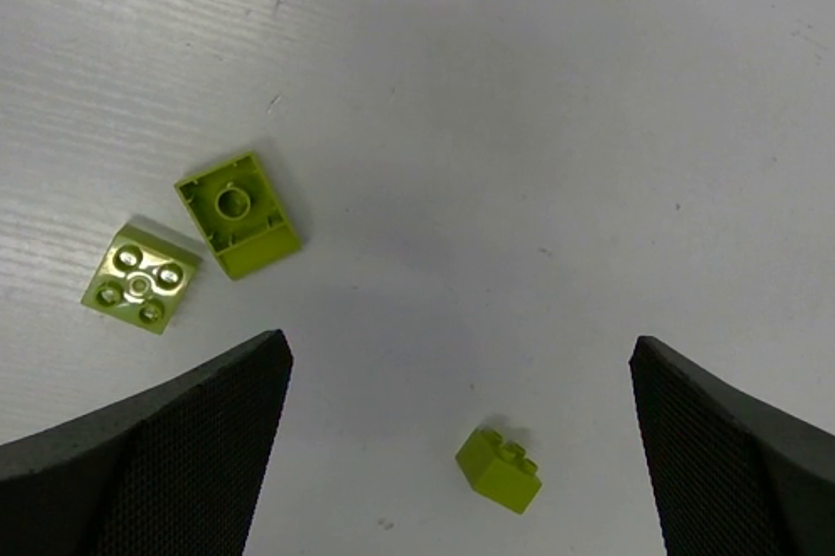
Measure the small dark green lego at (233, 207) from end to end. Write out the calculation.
Real span ≈ 4.3 cm
Opposite edges: (213, 167), (263, 264)
Span in the image = √((263 - 213)² + (264 - 167)²) = 109 px
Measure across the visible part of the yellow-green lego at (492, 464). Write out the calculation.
Real span ≈ 4.3 cm
Opposite edges: (462, 445), (535, 493)
Span in the image = √((535 - 462)² + (493 - 445)²) = 87 px
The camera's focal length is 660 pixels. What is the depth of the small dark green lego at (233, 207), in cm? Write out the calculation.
Depth = focal length · real span / span in the image = 660 · 4.3 / 109 = 26.0 cm
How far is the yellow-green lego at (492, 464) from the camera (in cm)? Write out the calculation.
Depth = focal length · real span / span in the image = 660 · 4.3 / 87 = 32.6 cm
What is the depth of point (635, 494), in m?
0.381
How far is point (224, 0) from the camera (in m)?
0.255
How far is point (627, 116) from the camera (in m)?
0.322
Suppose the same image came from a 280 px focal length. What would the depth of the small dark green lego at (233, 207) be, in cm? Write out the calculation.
Depth = focal length · real span / span in the image = 280 · 4.3 / 109 = 11.0 cm
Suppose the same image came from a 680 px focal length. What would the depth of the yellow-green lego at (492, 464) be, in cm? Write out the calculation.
Depth = focal length · real span / span in the image = 680 · 4.3 / 87 = 33.6 cm
